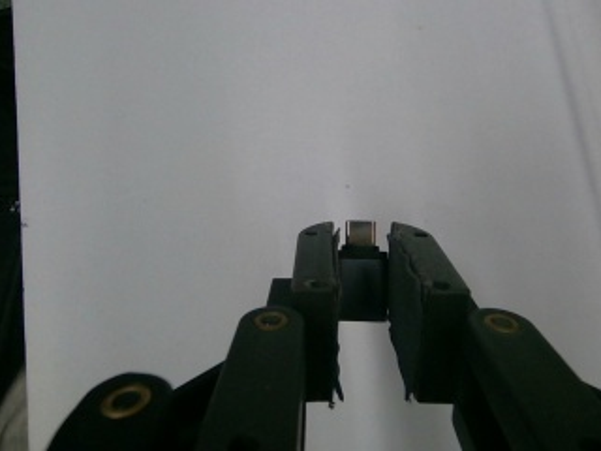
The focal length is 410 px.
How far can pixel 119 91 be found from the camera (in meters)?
0.173

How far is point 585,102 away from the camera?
0.152 meters

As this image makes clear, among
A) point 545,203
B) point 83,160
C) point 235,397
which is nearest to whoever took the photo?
point 235,397

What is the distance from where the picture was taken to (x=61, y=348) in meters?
0.160

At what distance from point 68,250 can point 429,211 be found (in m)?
0.142

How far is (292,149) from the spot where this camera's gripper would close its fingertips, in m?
0.065

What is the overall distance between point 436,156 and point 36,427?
183mm

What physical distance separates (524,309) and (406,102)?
3.54 inches

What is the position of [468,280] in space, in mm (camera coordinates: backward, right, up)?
(-147, 62, -20)

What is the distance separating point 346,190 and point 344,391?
0.244ft

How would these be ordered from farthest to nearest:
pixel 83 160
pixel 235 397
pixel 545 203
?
pixel 83 160
pixel 545 203
pixel 235 397

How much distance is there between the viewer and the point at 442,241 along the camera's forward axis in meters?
0.150

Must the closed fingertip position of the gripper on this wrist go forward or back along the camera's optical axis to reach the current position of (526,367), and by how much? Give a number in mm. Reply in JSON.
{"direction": "back", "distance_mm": 56}

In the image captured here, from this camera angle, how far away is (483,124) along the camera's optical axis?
0.509 feet

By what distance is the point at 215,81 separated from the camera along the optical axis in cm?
16.9

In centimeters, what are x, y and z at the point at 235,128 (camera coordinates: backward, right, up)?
(-16.5, -2.6, 3.9)

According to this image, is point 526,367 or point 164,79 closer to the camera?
point 526,367

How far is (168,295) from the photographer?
0.520 ft

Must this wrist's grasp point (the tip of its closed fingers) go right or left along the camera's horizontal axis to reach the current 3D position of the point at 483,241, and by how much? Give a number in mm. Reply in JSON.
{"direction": "right", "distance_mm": 54}

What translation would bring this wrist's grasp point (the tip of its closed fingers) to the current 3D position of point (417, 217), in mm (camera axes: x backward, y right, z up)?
(-41, 30, 12)

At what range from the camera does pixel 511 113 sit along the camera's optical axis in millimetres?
154

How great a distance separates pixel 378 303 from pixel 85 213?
0.131m

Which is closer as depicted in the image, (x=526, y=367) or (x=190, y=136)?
(x=526, y=367)

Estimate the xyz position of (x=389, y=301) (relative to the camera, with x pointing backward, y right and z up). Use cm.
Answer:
(-8.9, 2.0, -1.7)

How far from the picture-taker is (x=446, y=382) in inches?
2.78

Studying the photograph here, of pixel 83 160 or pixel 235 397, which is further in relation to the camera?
pixel 83 160

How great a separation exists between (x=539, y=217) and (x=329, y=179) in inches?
3.16
